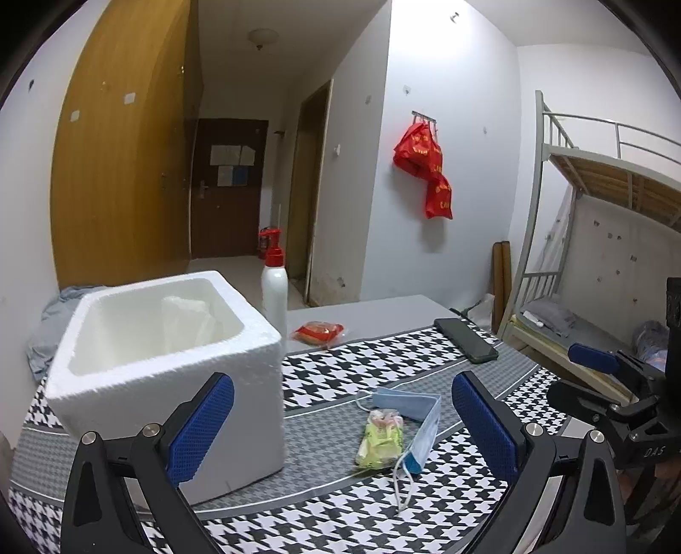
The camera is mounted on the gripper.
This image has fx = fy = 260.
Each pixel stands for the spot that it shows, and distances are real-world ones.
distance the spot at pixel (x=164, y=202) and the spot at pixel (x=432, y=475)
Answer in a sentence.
The distance of the spot at pixel (x=164, y=202) from the spot at pixel (x=432, y=475) is about 2.26 meters.
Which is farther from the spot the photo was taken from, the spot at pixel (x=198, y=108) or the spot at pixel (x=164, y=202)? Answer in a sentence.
Of the two, the spot at pixel (x=198, y=108) and the spot at pixel (x=164, y=202), the farther is the spot at pixel (x=198, y=108).
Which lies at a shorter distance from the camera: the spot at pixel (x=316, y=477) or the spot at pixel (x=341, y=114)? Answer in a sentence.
Of the spot at pixel (x=316, y=477) and the spot at pixel (x=341, y=114), nearest the camera position is the spot at pixel (x=316, y=477).
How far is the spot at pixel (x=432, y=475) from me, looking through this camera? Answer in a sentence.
The spot at pixel (x=432, y=475) appears at a camera distance of 0.23 meters.
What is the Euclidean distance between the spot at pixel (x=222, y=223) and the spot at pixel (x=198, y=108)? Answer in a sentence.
The direct distance between the spot at pixel (x=222, y=223) and the spot at pixel (x=198, y=108) works out to 1.77 meters.
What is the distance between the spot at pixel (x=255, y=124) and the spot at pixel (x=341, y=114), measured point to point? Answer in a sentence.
The real-world distance between the spot at pixel (x=255, y=124) and the spot at pixel (x=341, y=114) is approximately 2.20 meters.
